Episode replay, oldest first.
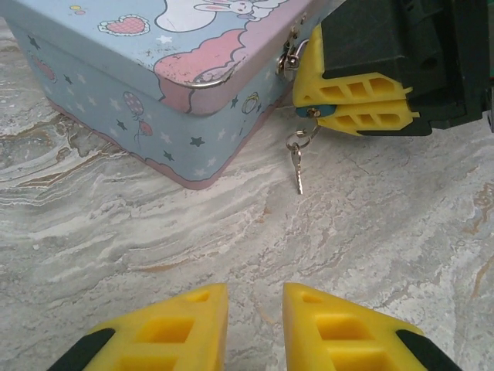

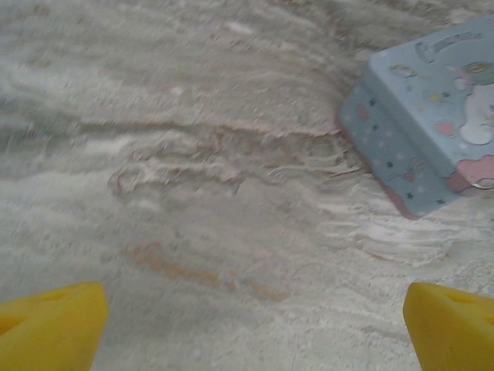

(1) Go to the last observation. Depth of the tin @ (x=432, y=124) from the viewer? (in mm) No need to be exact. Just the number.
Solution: 216
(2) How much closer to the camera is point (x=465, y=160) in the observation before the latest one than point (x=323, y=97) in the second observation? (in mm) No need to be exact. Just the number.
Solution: 95
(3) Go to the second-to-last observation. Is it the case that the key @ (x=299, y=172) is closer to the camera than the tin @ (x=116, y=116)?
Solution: no
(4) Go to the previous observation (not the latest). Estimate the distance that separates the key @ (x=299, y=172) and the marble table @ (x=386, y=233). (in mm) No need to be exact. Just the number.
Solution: 61
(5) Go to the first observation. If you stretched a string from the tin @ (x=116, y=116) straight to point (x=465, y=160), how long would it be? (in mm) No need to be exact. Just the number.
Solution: 232
